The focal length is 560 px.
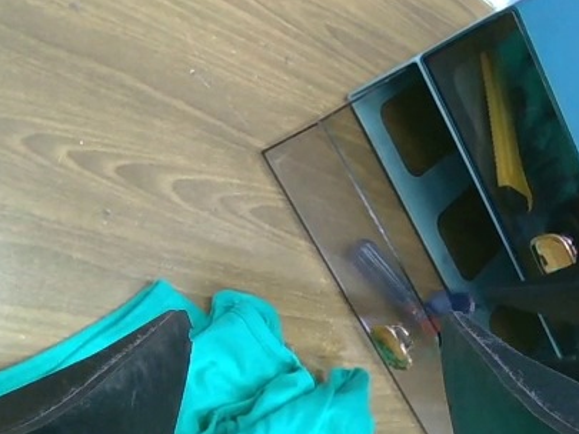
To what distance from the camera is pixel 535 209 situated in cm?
39.8

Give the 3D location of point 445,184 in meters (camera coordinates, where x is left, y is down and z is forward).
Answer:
(-0.140, -0.029, 0.496)

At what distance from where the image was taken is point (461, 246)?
19.50 inches

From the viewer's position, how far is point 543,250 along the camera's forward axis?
37.3 cm

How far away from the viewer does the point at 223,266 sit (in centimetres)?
37.2

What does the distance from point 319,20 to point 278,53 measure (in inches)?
2.20

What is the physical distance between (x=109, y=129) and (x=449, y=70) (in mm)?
231

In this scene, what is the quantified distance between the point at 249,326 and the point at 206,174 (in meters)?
0.108

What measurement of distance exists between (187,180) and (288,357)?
131 millimetres

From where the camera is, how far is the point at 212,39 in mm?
399

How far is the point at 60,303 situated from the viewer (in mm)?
315

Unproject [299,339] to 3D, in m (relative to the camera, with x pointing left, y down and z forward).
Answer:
(-0.007, 0.087, 0.395)

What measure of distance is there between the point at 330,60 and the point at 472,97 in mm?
119

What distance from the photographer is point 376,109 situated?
1.525 ft

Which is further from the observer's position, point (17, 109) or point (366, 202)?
point (366, 202)

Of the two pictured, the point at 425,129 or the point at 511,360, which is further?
the point at 425,129

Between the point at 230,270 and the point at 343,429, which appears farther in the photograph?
the point at 230,270

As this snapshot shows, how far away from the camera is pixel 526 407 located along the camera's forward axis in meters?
0.080

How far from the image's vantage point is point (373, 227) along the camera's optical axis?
1.474ft

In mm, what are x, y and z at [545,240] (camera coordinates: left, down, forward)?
(-175, 16, 370)

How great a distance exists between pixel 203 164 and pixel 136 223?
2.40 inches

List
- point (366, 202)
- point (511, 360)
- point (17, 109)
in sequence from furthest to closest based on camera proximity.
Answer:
point (366, 202) → point (17, 109) → point (511, 360)

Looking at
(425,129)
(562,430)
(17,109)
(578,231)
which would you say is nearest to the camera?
(562,430)
